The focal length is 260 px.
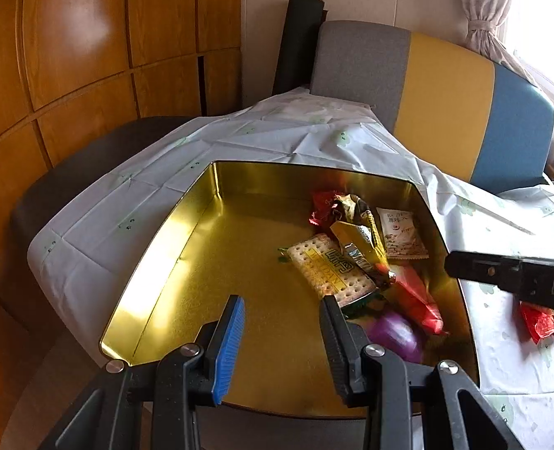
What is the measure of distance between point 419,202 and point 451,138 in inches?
30.98

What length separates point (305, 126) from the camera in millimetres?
523

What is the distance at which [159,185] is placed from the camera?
0.382 metres

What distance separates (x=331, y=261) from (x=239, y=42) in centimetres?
143.1

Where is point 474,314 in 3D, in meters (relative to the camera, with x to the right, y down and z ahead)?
(0.219, 0.097, 0.206)

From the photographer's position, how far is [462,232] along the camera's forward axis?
308mm

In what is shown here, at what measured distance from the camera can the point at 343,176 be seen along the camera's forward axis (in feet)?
1.050

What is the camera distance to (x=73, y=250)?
26.9cm

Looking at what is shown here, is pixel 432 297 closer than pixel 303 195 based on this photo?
Yes

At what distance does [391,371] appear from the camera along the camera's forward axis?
60mm

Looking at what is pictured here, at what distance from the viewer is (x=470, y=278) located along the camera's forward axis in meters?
0.123

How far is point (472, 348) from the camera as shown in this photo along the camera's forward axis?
0.130m

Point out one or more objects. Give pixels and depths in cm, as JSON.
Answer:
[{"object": "cracker pack", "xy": [331, 270], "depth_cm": 22.8}, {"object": "gold tin box", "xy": [188, 259], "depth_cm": 26.6}, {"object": "red packet", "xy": [416, 301], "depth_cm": 18.7}]

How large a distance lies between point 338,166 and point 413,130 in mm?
669

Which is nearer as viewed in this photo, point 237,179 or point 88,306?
point 88,306

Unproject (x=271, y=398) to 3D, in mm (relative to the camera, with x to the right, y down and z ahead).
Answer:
(-5, 131, 162)

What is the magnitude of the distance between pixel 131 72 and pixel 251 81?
2.640 feet

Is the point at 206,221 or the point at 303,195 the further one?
the point at 303,195
